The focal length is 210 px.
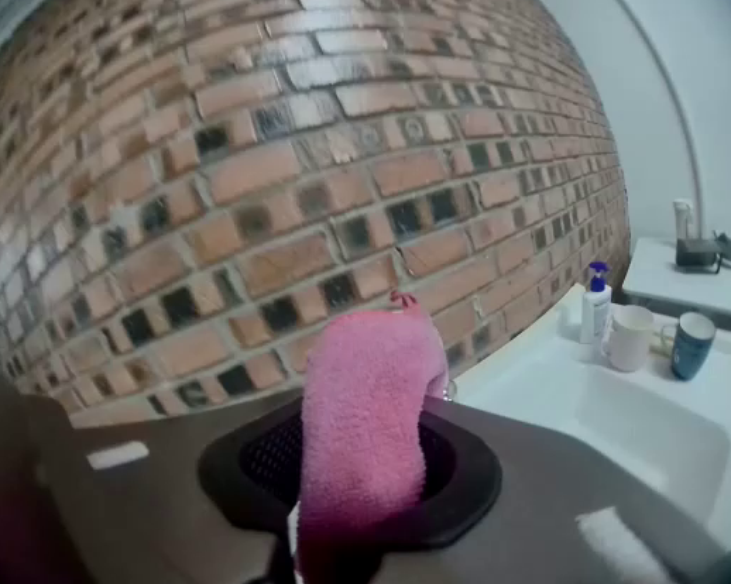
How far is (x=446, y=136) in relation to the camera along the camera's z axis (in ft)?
0.887

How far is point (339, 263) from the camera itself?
0.259 metres

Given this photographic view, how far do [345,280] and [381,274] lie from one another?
0.049 metres

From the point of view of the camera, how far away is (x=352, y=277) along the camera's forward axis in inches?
10.51

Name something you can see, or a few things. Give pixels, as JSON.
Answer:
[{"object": "cloth", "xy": [367, 412]}]

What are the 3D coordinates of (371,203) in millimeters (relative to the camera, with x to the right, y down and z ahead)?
(9, -111, 257)

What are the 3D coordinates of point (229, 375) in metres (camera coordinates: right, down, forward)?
(-0.179, 0.113, 0.242)

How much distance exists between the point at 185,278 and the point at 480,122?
0.504 meters

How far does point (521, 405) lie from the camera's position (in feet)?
0.960

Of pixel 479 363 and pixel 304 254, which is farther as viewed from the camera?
pixel 479 363

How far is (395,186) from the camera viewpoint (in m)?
0.262

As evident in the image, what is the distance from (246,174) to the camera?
0.207 m

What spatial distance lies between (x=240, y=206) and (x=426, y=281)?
261mm

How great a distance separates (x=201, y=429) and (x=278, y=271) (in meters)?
0.275

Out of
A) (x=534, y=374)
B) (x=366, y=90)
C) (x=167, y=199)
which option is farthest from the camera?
(x=534, y=374)

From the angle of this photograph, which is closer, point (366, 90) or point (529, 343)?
point (366, 90)

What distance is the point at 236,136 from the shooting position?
0.193m

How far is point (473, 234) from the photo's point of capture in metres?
0.312
